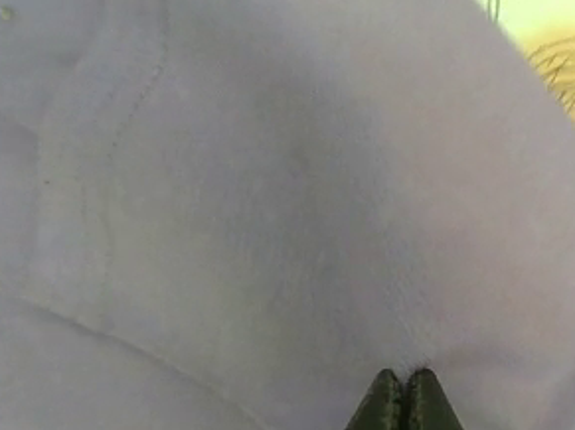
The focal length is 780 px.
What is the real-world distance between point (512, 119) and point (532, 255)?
0.031 meters

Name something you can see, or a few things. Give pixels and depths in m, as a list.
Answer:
- lavender cloth [277, 162]: 0.182 m

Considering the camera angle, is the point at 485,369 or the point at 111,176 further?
the point at 111,176

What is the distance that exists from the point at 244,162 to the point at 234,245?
0.065ft

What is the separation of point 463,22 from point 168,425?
0.121 meters

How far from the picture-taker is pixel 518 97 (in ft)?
0.573

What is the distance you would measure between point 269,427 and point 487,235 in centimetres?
7.3

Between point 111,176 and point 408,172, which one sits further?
point 111,176

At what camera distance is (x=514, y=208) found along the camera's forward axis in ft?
0.560

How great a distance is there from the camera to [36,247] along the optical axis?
0.651 feet

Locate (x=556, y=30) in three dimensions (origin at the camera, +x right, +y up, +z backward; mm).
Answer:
(67, 47, -192)

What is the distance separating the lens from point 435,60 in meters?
0.172

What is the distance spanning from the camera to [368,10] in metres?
0.172

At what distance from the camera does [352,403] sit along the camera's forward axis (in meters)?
0.182

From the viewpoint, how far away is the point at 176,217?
191mm

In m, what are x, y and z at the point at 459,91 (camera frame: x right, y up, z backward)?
(0.038, 0.027, -0.172)

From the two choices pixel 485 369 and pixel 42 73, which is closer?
pixel 485 369

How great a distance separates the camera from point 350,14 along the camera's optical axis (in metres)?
0.171
